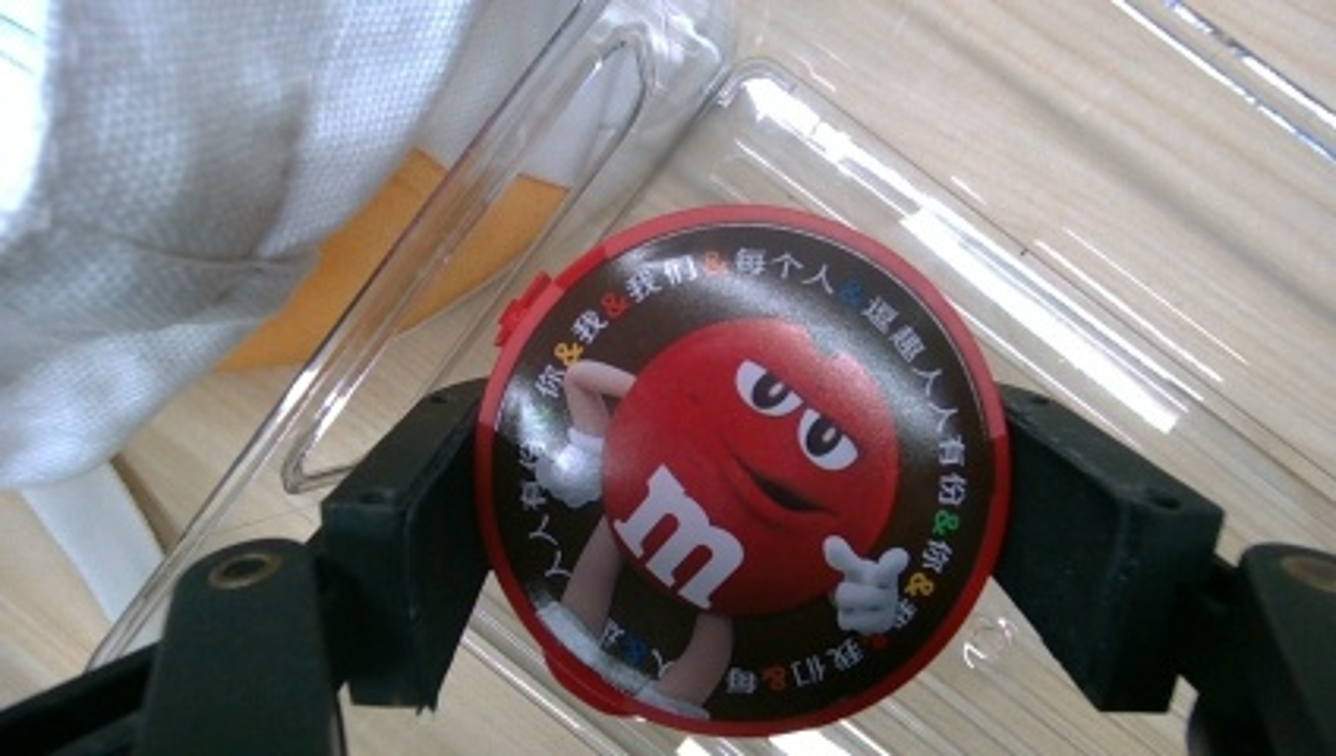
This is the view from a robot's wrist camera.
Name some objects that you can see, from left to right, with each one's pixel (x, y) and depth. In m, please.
- white fabric bag: [171, 174]; 0.059 m
- clear plastic tray: [1129, 222]; 0.157 m

